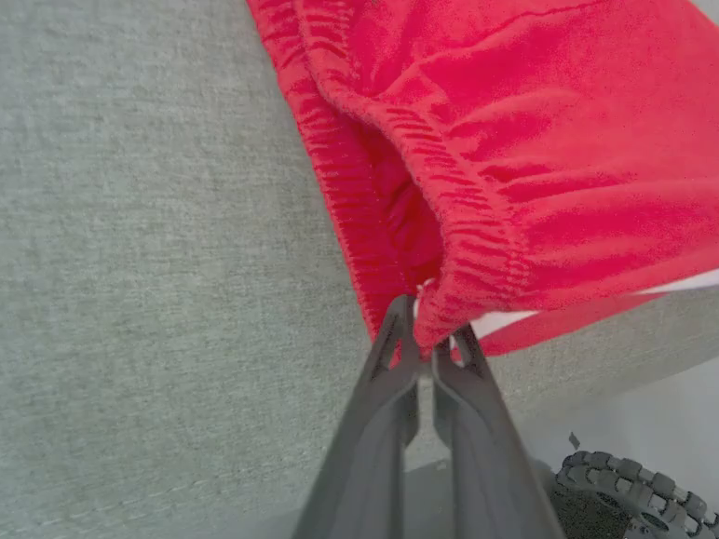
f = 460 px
Operator: The point at (663,90) vs the point at (16,159): is the first one farther from the camera? Return a boolean.
Robot: True
Operator: Judging from the image, how far is the point at (663,90) from the point at (16,159)? I need it in millimetres. Number only.
Robot: 240
Operator: What's the depth to the point at (555,54)? I need it in millimetres. Number only.
Robot: 174
Operator: Quick one: depth of the point at (608,335)? I need it in millimetres. Number only.
Robot: 203
Operator: Is the point at (42,17) located more distant from the camera compared to the point at (394,42)? Return a boolean.
Robot: False
Operator: The point at (539,163) is how far from the camera? I need it in millimetres. Number only.
Robot: 144
Operator: How far do you reckon the point at (608,335) is from the point at (42,17)? I need it in millimetres. Number only.
Robot: 234
